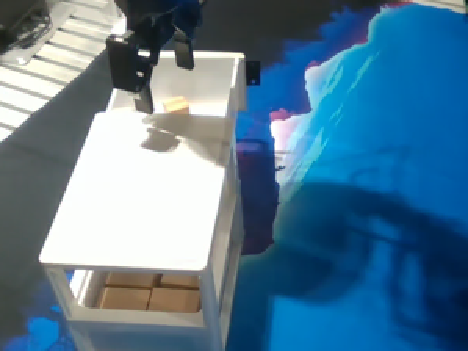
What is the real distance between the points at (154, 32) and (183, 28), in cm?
5.3
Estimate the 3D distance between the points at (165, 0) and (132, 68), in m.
0.07
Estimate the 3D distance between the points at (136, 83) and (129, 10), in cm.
7.3
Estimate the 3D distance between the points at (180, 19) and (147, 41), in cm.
5.5
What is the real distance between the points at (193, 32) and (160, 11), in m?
0.10
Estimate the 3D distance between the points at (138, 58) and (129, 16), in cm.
4.7
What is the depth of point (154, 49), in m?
0.75
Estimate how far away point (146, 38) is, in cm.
73.9
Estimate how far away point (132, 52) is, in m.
0.72
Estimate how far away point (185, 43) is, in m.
0.83
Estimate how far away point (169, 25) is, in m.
0.77
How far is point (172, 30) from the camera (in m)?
0.78
